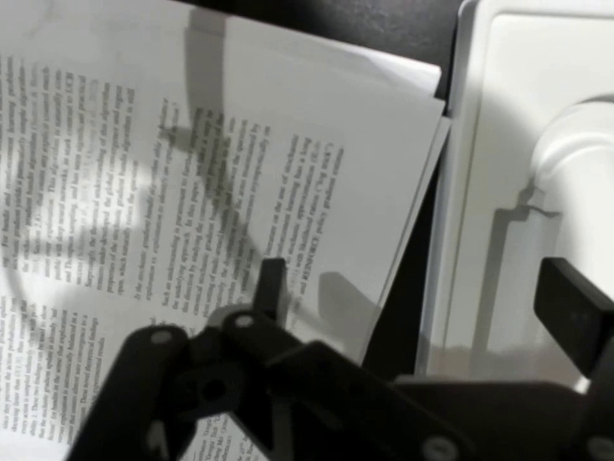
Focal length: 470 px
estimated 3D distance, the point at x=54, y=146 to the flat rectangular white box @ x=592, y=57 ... 190 millimeters
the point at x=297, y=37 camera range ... 160 millimeters
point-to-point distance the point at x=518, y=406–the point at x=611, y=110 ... 117 millimeters
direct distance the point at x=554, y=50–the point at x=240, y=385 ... 141 millimeters
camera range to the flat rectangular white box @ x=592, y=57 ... 150 millimeters
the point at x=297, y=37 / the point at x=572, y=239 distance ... 123 millimeters
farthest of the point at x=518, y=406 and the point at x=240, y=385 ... The point at x=240, y=385
